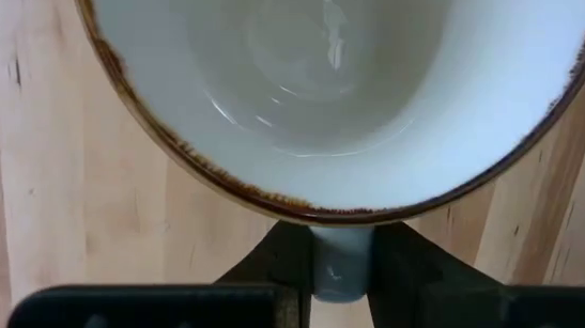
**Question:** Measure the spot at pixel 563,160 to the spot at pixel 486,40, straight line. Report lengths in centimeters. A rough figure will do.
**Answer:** I get 15 centimeters.

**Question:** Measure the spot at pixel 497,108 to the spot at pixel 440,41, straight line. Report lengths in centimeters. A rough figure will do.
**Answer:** I get 3 centimeters.

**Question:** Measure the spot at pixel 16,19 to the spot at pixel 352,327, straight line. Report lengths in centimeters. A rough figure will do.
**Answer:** I get 24 centimeters.

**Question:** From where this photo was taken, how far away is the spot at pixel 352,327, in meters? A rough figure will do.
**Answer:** 0.21 meters, roughly.

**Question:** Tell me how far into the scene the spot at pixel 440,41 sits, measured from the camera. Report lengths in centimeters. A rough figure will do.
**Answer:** About 9 centimeters from the camera.

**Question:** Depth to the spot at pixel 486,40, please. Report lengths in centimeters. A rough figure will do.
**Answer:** About 8 centimeters.

